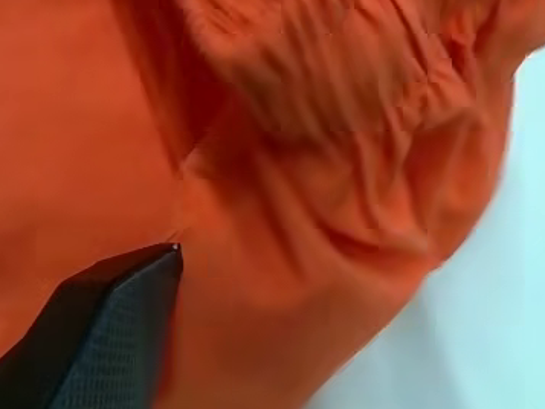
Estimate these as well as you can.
> which of the spot at 458,290 and the spot at 54,370 does the camera see from farther away
Options: the spot at 54,370 | the spot at 458,290
the spot at 458,290
> What's the camera depth reading for the spot at 199,379?
Options: 49 millimeters | 11 millimeters | 103 millimeters | 24 millimeters
103 millimeters
> From the camera, how far is the spot at 412,186?
Options: 204 millimeters | 32 millimeters | 59 millimeters | 109 millimeters
109 millimeters
> Could you check if the spot at 232,249 is closer to the camera than 200 millimeters?
Options: Yes | No
Yes
> Tell me the distance between the camera and the spot at 238,247.
Options: 65 millimeters | 99 millimeters
99 millimeters
